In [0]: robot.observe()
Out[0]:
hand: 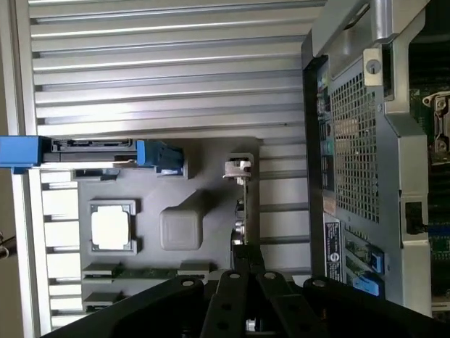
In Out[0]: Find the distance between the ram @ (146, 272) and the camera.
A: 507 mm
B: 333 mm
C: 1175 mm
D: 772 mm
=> B
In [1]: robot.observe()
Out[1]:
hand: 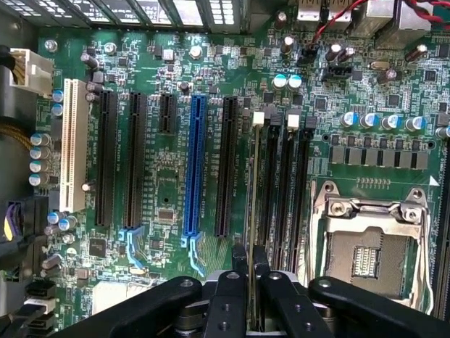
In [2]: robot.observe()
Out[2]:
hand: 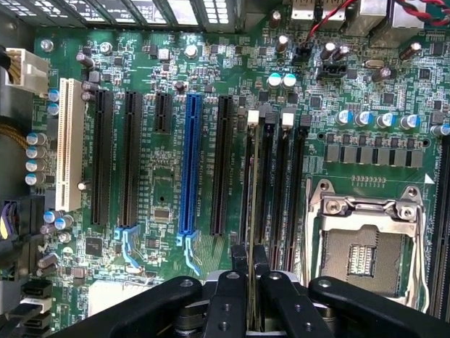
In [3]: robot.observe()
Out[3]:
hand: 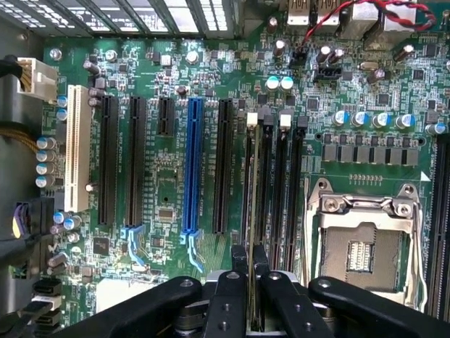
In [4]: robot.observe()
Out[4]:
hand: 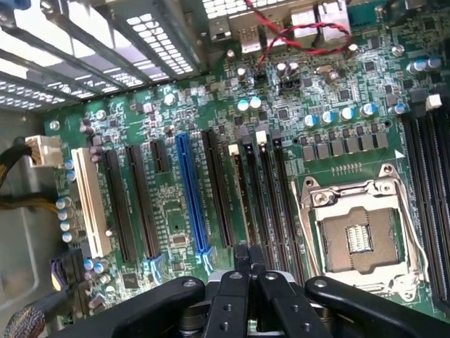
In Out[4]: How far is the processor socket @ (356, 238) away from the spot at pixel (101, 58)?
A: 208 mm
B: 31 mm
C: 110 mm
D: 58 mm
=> A
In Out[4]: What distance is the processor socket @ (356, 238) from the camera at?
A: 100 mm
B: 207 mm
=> B
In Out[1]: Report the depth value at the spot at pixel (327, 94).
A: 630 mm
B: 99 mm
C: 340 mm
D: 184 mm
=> D
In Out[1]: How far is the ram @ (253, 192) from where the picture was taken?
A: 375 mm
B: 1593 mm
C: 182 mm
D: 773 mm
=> C
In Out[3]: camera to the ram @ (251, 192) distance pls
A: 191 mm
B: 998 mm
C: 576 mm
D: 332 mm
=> A
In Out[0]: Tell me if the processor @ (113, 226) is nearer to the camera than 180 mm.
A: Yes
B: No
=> B
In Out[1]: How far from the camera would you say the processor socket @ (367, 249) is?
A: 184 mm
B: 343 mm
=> A
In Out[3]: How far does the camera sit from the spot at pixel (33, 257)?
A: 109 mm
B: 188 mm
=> B
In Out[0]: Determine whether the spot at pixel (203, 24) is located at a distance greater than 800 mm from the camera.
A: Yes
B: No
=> B
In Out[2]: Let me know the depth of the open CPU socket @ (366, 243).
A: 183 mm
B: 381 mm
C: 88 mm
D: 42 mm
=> A
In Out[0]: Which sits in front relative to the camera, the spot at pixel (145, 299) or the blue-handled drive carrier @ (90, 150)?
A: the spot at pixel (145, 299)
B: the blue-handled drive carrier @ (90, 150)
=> A
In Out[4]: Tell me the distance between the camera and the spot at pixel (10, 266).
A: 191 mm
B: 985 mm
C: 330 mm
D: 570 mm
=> A
